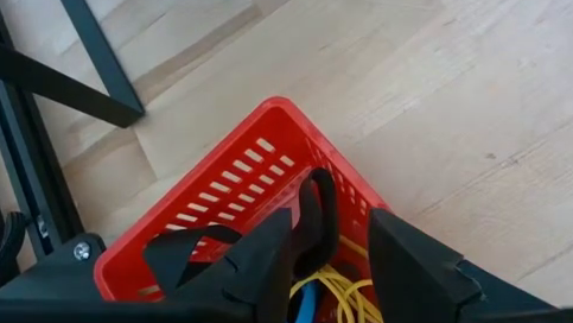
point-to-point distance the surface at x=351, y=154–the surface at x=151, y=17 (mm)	162
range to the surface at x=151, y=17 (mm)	253
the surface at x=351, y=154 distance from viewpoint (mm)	200
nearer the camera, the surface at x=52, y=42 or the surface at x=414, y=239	surface at x=414, y=239
